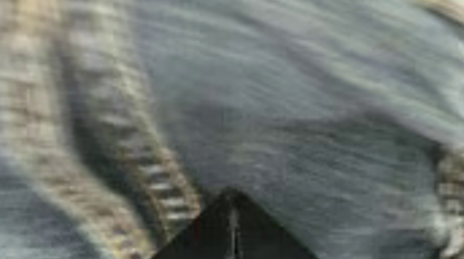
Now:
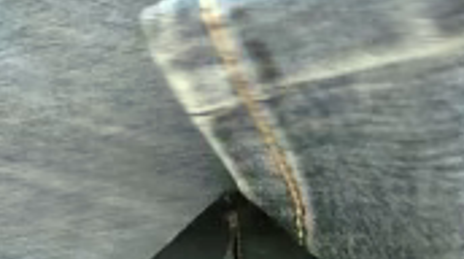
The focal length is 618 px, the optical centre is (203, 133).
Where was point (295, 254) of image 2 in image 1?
on the gripper
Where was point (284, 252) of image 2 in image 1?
on the gripper
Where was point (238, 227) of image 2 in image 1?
on the gripper
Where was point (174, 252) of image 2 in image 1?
on the gripper
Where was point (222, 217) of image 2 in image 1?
on the gripper
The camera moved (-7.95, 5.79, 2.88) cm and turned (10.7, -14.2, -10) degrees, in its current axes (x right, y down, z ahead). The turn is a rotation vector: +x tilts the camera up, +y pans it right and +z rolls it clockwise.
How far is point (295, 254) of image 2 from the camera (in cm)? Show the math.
Same point in image 1: it moves with the camera, so can't triangulate
Depth ~ 12.5 cm
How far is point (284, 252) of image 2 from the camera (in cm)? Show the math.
Same point in image 1: it moves with the camera, so can't triangulate
Depth ~ 12.6 cm
